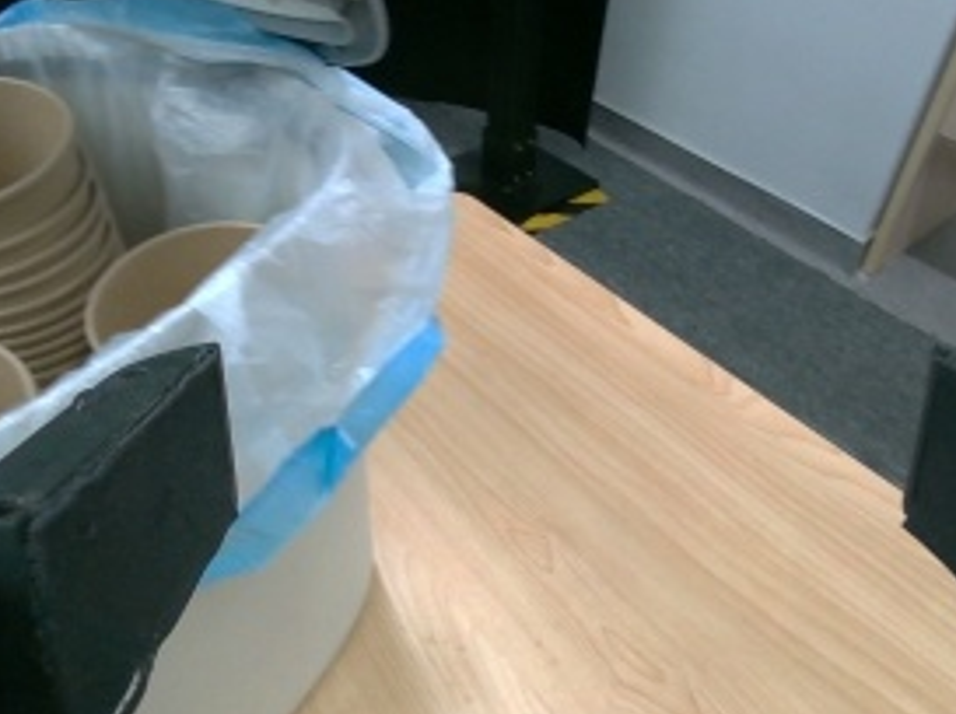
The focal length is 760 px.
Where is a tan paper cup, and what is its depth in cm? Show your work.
Pixel: (166, 264)
Endpoints: (87, 319), (239, 224)
Apparent span = sqrt((239 - 87)^2 + (319 - 224)^2) = 179 px
Real span: about 5.9 cm
Depth = focal length * real span / apparent span = 760 * 5.9 / 179 = 25.1 cm
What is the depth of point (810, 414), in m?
1.270
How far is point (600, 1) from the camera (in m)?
1.477
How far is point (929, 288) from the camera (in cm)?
151.5
